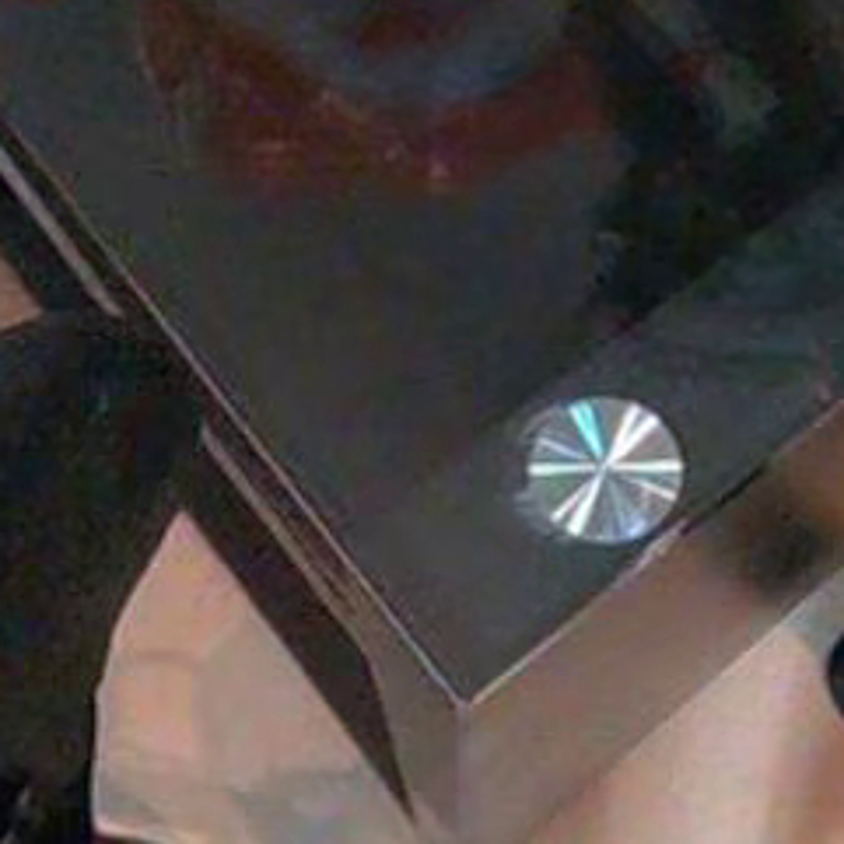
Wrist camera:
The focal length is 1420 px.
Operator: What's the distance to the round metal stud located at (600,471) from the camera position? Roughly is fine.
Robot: 0.27 meters
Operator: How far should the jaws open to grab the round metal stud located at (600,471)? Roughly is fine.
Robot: 0.03 meters
